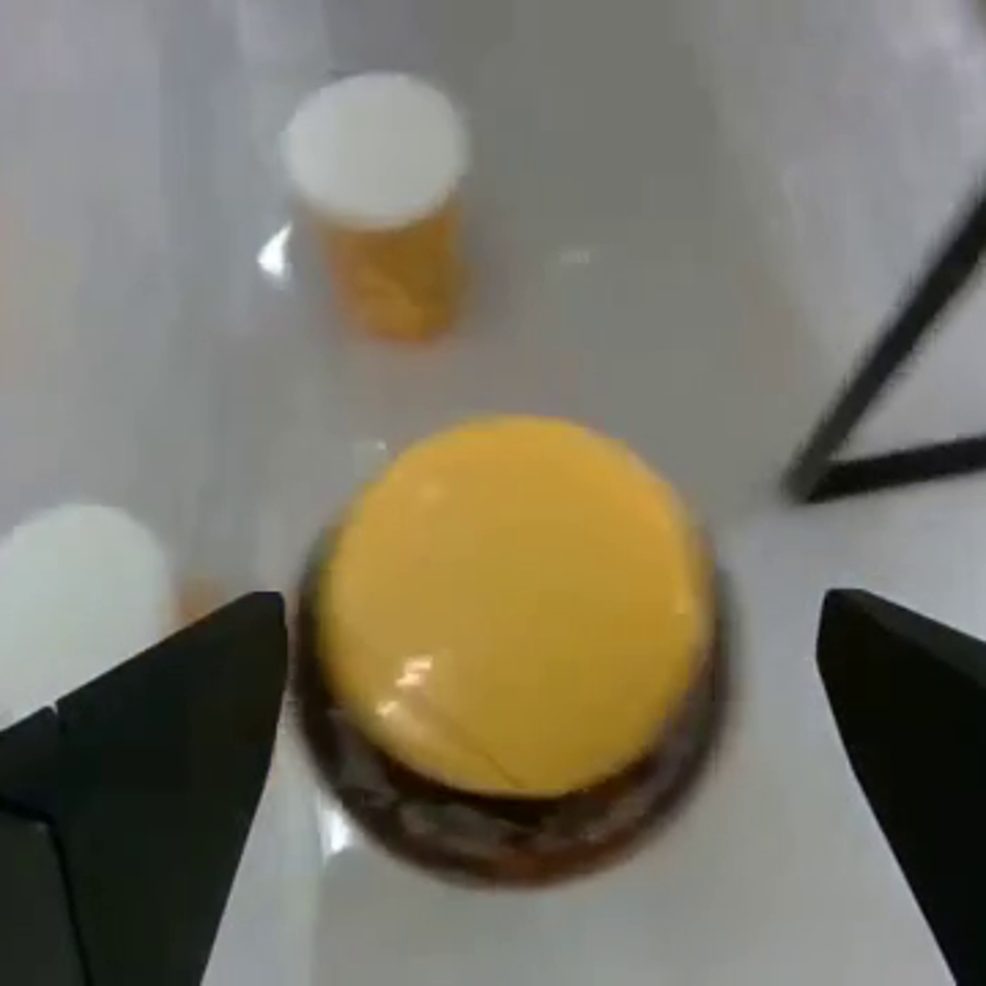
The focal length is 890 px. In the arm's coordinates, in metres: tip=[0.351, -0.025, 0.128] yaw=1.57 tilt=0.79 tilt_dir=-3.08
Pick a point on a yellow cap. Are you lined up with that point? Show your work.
Yellow cap: at (510, 636)
Spot straight below the gripper: (573, 649)
Error right in the picture: about -0.008 m
Error up in the picture: about 0.002 m
Picture right, in the arm's axes = (cos(yaw), sin(yaw)) = (cos(1.57), sin(1.57)) = (0.001, 1.000)
Picture up, in the arm's axes = (-sin(yaw), cos(yaw)) = (-1.000, 0.001)
Move = error right * picture right + error up * picture up = -0.008 * (0.001, 1.000) + 0.002 * (-1.000, 0.001) = (-0.002, -0.008) m
New position = tip + move = (0.351, -0.025) + (-0.002, -0.008) = (0.349, -0.033) m
Distance to move = sqrt((-0.002)^2 + (-0.008)^2) = 0.008 m
Lined up (within 0.02 m)? 0.008 < 0.02, so yes
